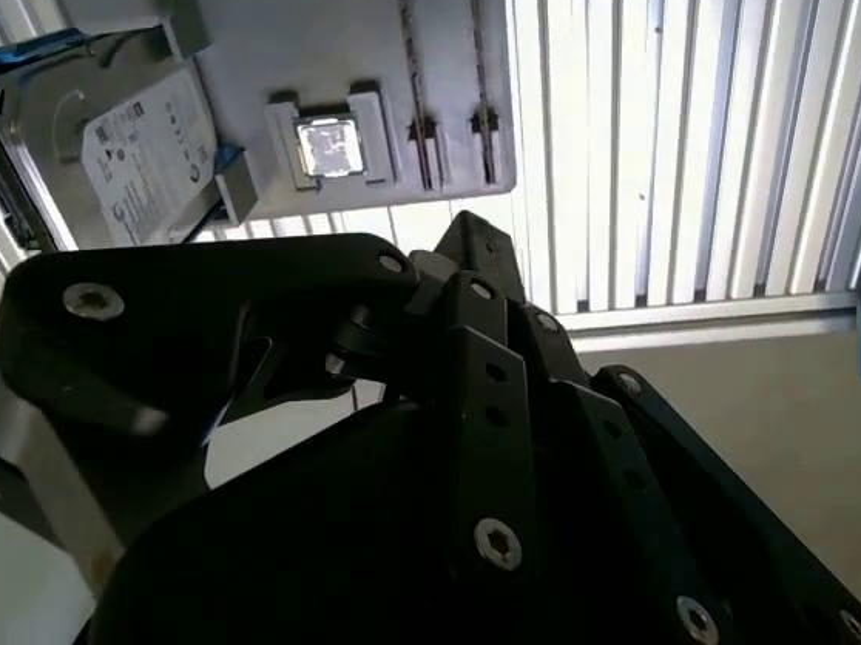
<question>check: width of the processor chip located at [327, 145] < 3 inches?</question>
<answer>yes</answer>
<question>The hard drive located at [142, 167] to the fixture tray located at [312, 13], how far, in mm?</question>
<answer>approximately 119 millimeters</answer>
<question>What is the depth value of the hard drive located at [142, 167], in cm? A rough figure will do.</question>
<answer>approximately 28 centimeters</answer>
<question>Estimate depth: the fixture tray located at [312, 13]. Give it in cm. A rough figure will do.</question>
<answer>approximately 32 centimeters</answer>
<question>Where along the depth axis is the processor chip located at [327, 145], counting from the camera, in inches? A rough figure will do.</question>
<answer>approximately 14 inches</answer>
